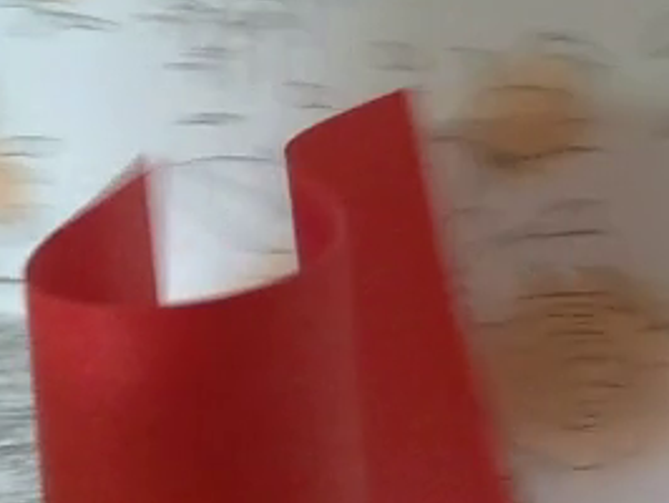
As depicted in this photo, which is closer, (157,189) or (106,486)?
(106,486)

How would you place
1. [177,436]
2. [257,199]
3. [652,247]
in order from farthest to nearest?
[257,199] → [652,247] → [177,436]

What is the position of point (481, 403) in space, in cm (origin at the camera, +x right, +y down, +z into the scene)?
(2.2, 2.3, 15.0)

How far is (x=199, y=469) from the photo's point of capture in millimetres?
60

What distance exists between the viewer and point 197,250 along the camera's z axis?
17.0 centimetres

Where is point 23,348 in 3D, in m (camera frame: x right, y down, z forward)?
(-0.062, 0.019, 0.189)

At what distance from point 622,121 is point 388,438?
0.193ft

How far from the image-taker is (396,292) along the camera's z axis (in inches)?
6.08

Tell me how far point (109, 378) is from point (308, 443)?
0.013 meters

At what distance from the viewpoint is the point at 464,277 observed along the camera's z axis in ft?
0.493

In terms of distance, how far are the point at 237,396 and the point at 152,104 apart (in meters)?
0.120

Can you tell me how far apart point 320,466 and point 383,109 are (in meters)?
0.098

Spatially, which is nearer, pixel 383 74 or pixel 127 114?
pixel 383 74

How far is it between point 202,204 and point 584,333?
67 mm

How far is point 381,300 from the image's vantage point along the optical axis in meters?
0.156

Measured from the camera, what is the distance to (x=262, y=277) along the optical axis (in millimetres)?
165

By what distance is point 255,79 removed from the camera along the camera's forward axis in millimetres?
163

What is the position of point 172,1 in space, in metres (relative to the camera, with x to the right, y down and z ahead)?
(-0.028, -0.042, 0.168)

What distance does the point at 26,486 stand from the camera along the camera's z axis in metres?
0.192

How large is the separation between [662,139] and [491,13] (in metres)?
0.030

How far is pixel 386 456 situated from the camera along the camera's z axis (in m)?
0.157

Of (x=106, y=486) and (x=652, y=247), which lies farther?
(x=652, y=247)

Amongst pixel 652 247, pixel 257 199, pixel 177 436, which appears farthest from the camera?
pixel 257 199
